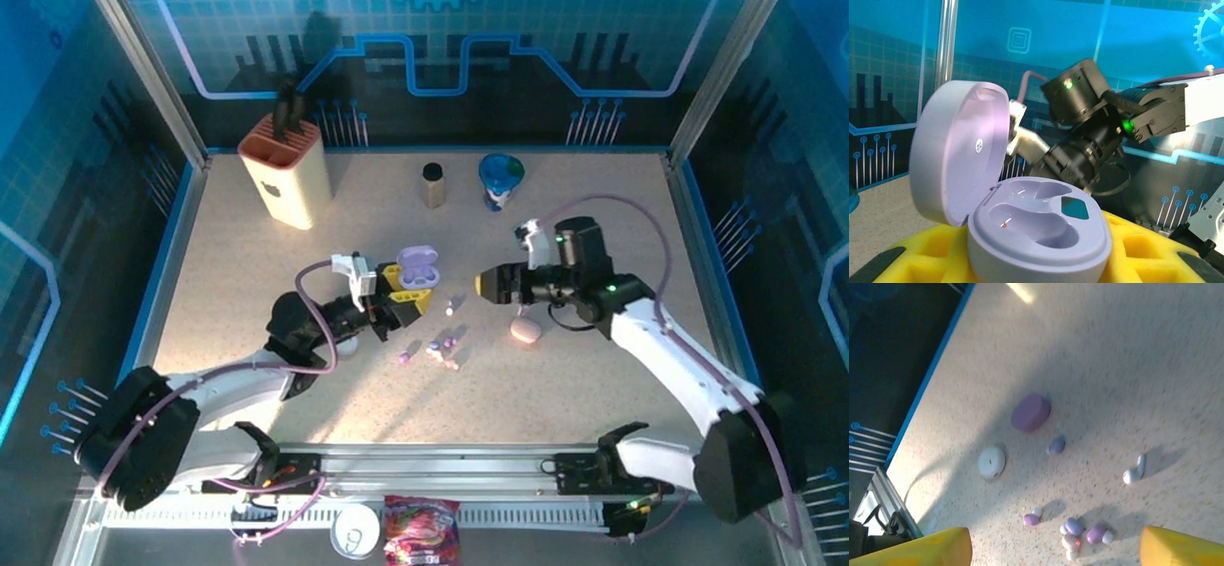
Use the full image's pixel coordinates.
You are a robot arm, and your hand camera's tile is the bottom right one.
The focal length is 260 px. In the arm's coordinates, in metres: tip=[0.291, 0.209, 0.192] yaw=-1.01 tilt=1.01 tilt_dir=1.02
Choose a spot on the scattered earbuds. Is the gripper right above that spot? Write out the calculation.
Scattered earbuds: pixel (1075, 528)
Spot straight below the gripper: (1172, 548)
Gap right in the image ≈ -0.092 m
Gap up in the image ≈ 0.021 m
Image right, in the arm's axes = (cos(yaw), sin(yaw)) = (cos(-1.01), sin(-1.01)) = (0.532, -0.847)
Image up, in the arm's axes = (-sin(yaw), cos(yaw)) = (0.847, 0.532)
Move = gap right * image right + gap up * image up = -0.092 * (0.532, -0.847) + 0.021 * (0.847, 0.532) = (-0.031, 0.089) m
Target = tip + move = (0.291, 0.209) + (-0.031, 0.089) = (0.260, 0.298) m
Length of the move = sqrt((-0.031)^2 + 0.089^2) = 0.094 m
Lined up (within 0.02 m)? 0.094 >= 0.02, so no
